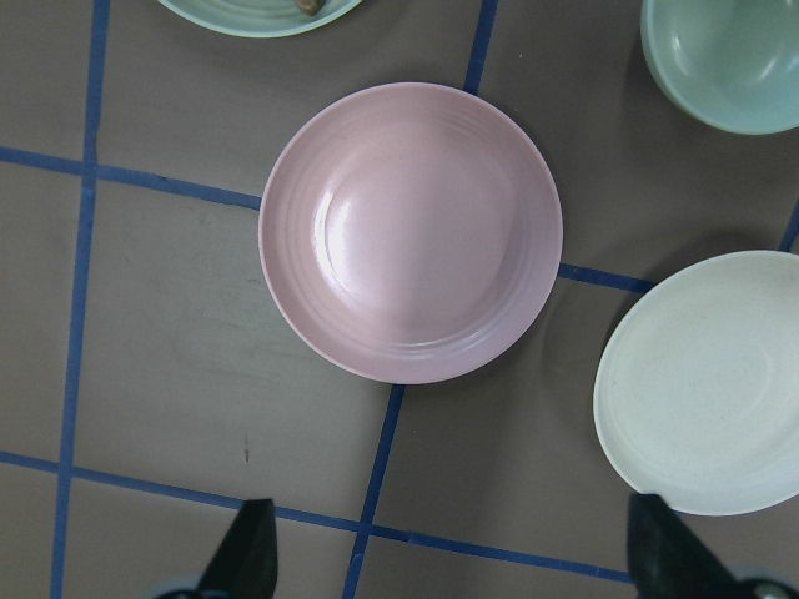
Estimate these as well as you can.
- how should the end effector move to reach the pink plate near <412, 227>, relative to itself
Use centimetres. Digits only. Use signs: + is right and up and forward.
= -0.6, 8.2, 23.3
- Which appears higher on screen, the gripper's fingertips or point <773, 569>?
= the gripper's fingertips
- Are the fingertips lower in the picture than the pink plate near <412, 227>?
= yes
